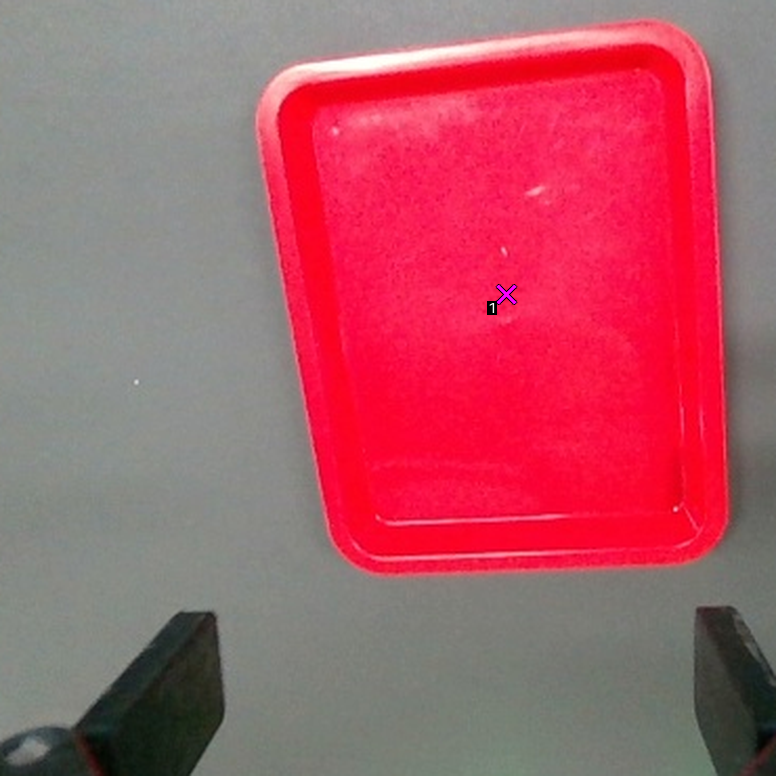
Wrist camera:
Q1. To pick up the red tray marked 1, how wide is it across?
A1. 0.267 m.

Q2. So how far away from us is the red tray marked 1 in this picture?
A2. 0.519 m.

